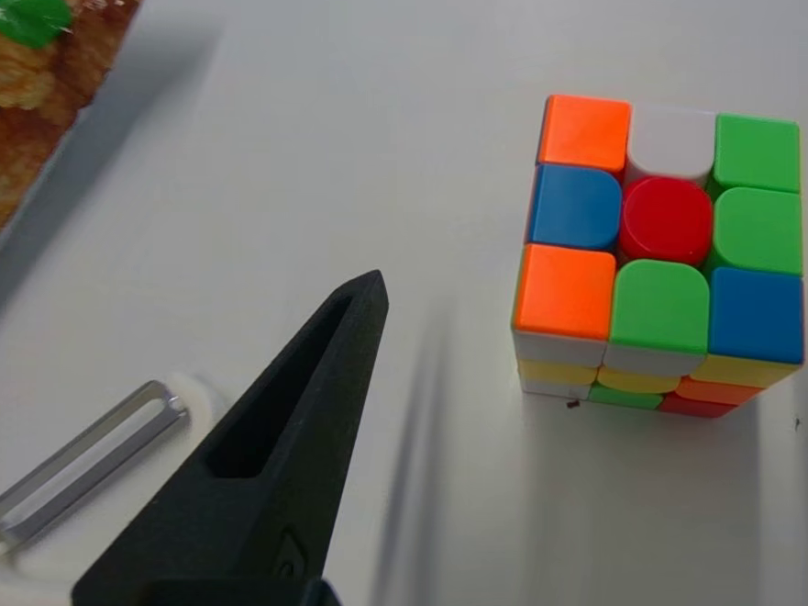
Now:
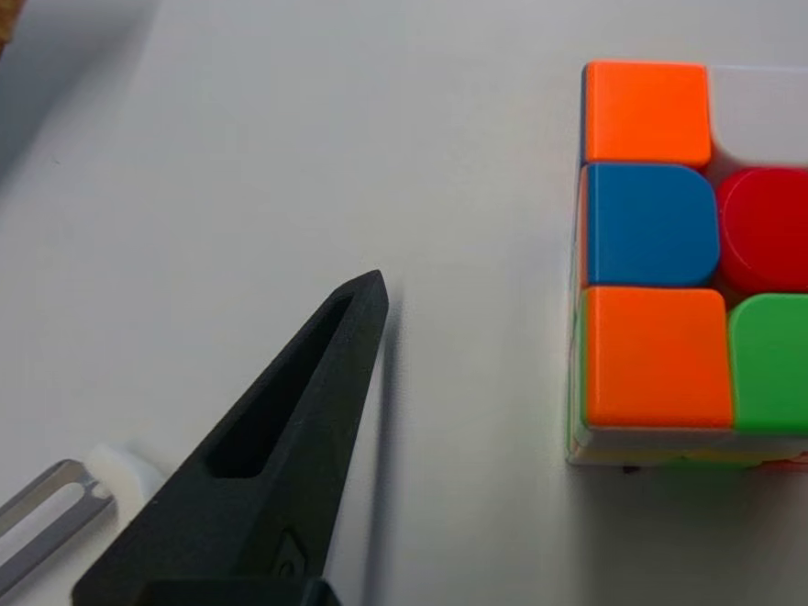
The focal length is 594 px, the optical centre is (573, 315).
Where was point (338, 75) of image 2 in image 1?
[361, 96]
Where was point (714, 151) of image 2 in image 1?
[627, 163]
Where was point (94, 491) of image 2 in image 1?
[173, 405]
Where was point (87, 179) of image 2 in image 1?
[164, 174]
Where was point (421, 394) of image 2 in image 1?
[417, 343]
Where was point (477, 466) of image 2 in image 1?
[458, 398]
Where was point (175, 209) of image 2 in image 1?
[231, 199]
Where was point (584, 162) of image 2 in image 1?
[537, 163]
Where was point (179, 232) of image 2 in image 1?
[234, 217]
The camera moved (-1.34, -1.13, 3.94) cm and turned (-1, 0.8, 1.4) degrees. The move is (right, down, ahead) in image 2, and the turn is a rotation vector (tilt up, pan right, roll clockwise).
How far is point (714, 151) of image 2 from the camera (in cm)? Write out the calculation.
In image 1: (627, 163)
Lens distortion: small
Without the rotation = (627, 163) rotated by (1, -0.8, -1.4) degrees = (615, 151)
Disparity in x = 615 − 714 = -99 px
Pixels from centre = 615 − 573 = 42 px
Depth = (focal length × move right − pixels from centre × move ahead) / disparity = (594 × (-1.34) − 42 × 3.94) / (-99) = (-795.96 − 165.48) / (-99) = -961.44 / (-99) = 9.7 cm
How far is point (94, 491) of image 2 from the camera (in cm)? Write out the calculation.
In image 1: (173, 405)
Lens distortion: small
Without the rotation = (173, 405) rotated by (1, -0.8, -1.4) degrees = (164, 405)
Disparity in y = 405 − 491 = -86 px
Pixels from centre = 405 − 315 = 90 px
Depth = (focal length × move down − pixels from centre × move ahead) / disparity = (594 × (-1.13) − 90 × 3.94) / (-86) = (-671.22 − 354.6) / (-86) = -1025.82 / (-86) = 11.9 cm
